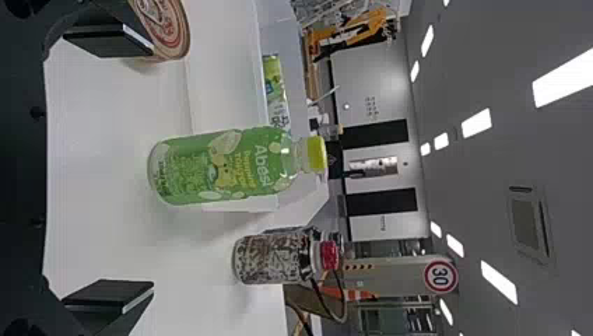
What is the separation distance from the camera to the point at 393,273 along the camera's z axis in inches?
285.13

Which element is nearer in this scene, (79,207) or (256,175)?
(79,207)

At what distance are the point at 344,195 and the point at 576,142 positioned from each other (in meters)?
5.975

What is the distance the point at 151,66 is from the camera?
11.33 inches

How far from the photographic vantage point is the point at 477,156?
4850 mm

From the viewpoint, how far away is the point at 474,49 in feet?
14.763

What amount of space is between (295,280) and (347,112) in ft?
26.727

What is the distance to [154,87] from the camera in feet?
0.948

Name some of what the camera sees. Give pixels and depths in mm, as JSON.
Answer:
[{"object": "upright yellow-capped bottle", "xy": [224, 168], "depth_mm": 256}, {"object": "round tin", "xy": [164, 25], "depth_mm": 265}, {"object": "red-capped bottle", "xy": [272, 258], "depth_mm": 388}]

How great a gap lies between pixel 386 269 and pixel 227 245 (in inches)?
298.43

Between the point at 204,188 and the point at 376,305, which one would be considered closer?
the point at 204,188

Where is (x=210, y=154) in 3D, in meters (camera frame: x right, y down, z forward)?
(-0.078, -0.010, 0.260)

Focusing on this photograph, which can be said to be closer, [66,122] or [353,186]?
[66,122]

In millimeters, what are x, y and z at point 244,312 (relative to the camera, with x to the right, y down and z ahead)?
(-79, 201, 415)

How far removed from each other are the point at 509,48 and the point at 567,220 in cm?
203.4

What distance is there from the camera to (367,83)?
811.6cm

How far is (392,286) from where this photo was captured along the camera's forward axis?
285.20 inches

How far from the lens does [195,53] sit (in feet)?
1.093
